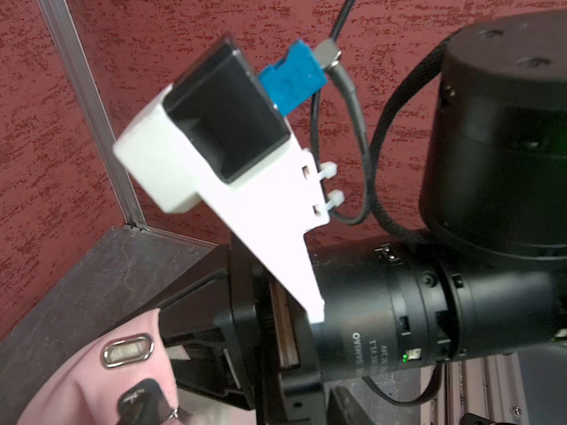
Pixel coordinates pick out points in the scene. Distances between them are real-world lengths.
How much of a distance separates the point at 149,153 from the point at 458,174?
0.097 meters

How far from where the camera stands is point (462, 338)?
0.432ft

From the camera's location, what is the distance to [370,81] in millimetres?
467

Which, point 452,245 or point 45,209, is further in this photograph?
point 45,209

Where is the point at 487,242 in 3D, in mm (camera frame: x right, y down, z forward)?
(66, 10, 116)

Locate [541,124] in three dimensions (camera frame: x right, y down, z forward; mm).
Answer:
(64, -21, 92)

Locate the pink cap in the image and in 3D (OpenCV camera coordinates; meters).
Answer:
(66, 409), at (-0.090, 0.077, 0.120)

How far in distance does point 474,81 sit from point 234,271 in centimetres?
10.1

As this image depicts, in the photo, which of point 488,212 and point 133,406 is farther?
point 488,212

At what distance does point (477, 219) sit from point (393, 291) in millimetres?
38

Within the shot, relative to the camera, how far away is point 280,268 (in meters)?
0.109

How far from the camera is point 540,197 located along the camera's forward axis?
10.2 centimetres

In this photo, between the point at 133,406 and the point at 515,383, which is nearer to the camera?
the point at 133,406

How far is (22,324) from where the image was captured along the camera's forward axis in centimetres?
55.2

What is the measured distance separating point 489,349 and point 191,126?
0.453 ft

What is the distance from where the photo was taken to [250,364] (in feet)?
0.433

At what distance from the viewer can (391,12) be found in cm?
41.6

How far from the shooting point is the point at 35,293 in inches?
22.79
